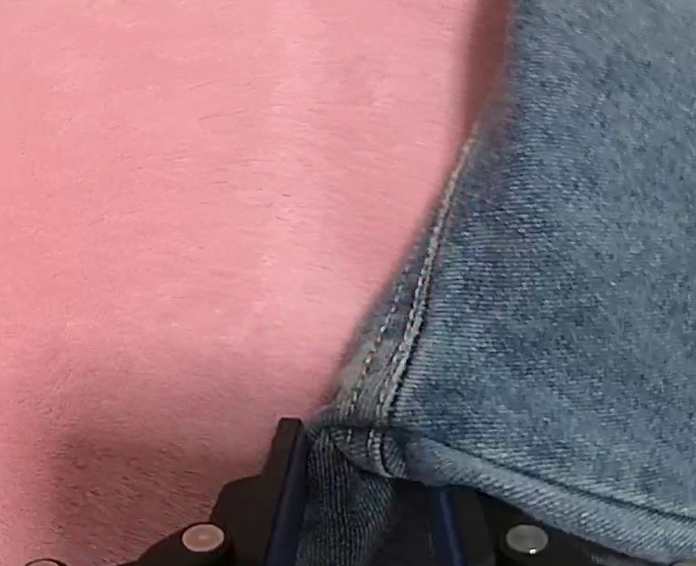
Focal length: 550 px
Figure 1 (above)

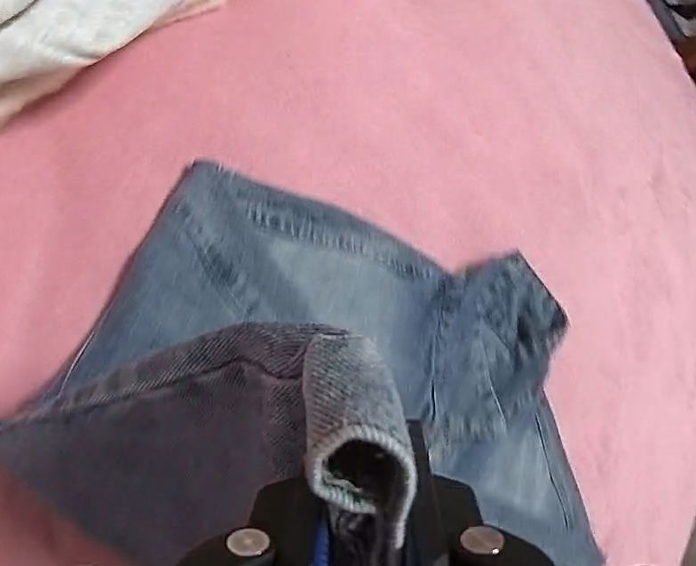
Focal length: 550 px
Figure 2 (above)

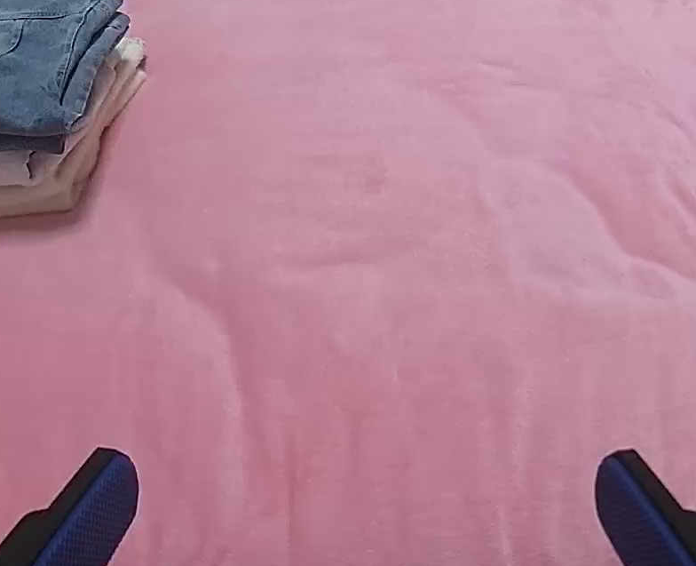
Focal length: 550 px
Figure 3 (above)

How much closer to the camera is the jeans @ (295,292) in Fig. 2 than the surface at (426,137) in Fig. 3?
24.4 cm
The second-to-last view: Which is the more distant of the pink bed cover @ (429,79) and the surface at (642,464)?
the surface at (642,464)
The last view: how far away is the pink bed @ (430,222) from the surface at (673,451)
33.9 cm
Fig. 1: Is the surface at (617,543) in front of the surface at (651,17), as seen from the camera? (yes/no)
yes
